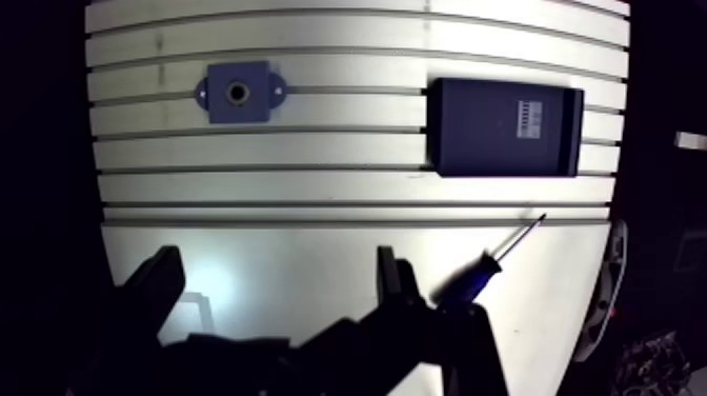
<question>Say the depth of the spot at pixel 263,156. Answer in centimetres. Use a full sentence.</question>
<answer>The range from the camera to the spot at pixel 263,156 is 51.1 centimeters.</answer>
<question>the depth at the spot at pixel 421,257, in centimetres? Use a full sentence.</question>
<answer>The distance between the camera and the spot at pixel 421,257 comes out to 55.6 centimeters.</answer>
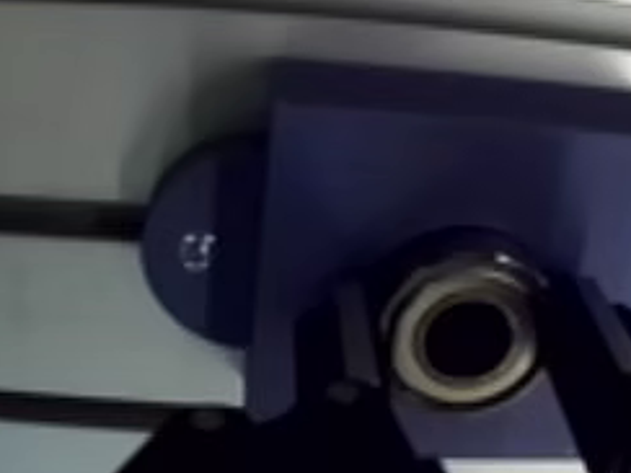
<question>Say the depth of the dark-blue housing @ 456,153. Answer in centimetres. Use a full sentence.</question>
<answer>The range from the camera to the dark-blue housing @ 456,153 is 17.0 centimeters.</answer>
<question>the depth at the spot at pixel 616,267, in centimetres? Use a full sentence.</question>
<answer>The distance between the camera and the spot at pixel 616,267 comes out to 18.4 centimeters.</answer>
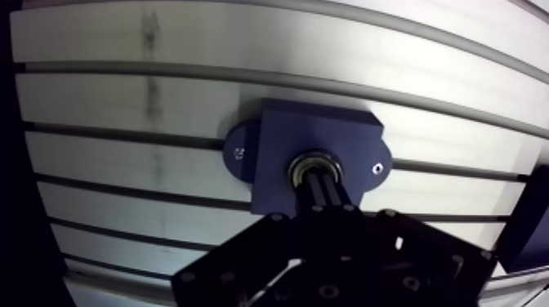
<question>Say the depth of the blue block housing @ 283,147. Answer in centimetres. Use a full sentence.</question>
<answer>The range from the camera to the blue block housing @ 283,147 is 18.7 centimeters.</answer>
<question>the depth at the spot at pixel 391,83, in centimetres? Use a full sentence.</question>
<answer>The distance between the camera and the spot at pixel 391,83 comes out to 19.2 centimeters.</answer>
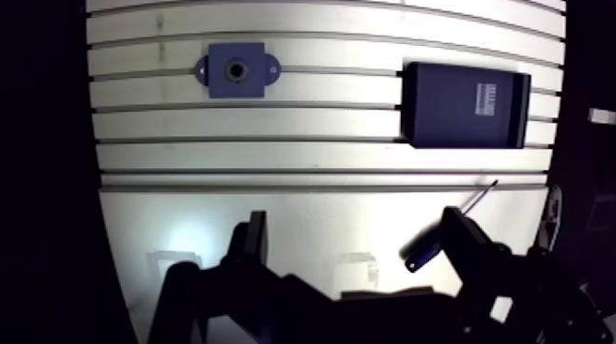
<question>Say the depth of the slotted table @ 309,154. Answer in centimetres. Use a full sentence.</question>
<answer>The range from the camera to the slotted table @ 309,154 is 52.9 centimeters.</answer>
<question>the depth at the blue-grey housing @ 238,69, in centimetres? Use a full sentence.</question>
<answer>The distance between the camera and the blue-grey housing @ 238,69 comes out to 46.1 centimeters.</answer>
